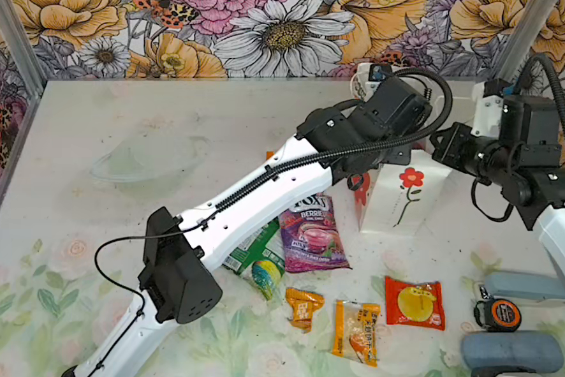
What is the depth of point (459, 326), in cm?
85.3
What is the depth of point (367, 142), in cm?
55.9
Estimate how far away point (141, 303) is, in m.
0.588
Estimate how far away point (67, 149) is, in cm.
109.5
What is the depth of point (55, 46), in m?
1.181
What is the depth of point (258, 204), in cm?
53.7
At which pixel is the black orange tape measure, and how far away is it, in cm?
(496, 316), 83.4 cm
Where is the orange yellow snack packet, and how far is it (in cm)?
(354, 325), 83.6 cm
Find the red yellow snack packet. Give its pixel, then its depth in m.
(421, 305), 0.861 m
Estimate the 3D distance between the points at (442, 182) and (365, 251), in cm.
22.4
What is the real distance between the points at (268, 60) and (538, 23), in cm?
63.0
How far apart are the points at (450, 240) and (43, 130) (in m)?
0.932
